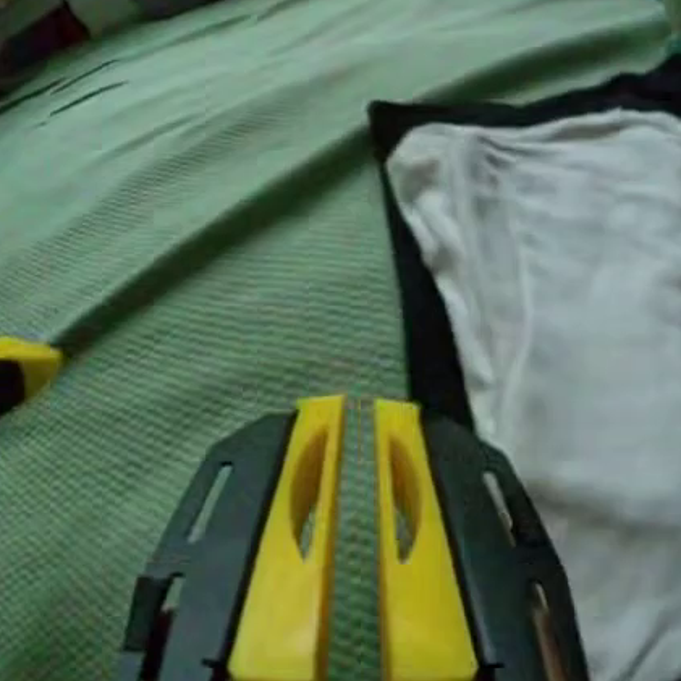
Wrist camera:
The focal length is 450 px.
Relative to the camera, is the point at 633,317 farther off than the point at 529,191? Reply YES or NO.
NO
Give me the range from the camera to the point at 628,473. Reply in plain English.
The depth is 159 millimetres.
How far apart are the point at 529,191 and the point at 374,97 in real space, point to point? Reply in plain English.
That's roughly 223 millimetres.
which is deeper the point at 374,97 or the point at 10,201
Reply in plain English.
The point at 10,201.
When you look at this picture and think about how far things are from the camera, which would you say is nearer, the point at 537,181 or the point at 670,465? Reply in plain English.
The nearer one is the point at 670,465.
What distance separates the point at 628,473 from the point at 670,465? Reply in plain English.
Best guess: 21 millimetres.
